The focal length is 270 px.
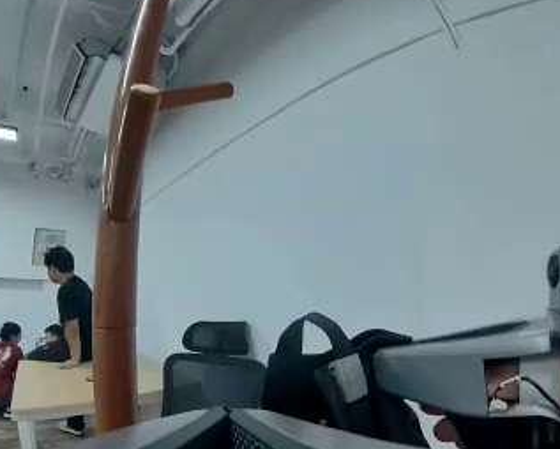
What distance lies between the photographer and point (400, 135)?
0.930m

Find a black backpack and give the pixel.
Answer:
[345, 365]

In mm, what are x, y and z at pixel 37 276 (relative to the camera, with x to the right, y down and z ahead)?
(-3310, 575, 2707)

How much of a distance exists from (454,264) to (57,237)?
4.337 meters

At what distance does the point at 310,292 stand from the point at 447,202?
563 mm

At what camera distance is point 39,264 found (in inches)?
108.75

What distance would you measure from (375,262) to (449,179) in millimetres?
349

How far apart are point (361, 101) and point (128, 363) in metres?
1.170

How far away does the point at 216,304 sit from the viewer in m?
1.335

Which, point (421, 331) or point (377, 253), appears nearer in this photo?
point (421, 331)

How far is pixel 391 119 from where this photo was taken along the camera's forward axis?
3.156ft

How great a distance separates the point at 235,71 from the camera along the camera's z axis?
1722 mm

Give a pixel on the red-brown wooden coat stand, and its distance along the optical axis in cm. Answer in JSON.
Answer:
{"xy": [129, 186], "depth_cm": 14.9}

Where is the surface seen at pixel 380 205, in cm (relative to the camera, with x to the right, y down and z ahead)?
(34.3, -6.9, 91.9)

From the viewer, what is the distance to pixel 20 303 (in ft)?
8.061

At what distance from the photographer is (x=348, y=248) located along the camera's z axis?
95.3 cm

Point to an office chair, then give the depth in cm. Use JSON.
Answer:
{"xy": [214, 345], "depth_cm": 107.4}

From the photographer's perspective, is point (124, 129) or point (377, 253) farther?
point (377, 253)

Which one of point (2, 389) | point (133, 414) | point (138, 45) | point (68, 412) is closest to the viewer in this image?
point (133, 414)

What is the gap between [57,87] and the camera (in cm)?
209.2
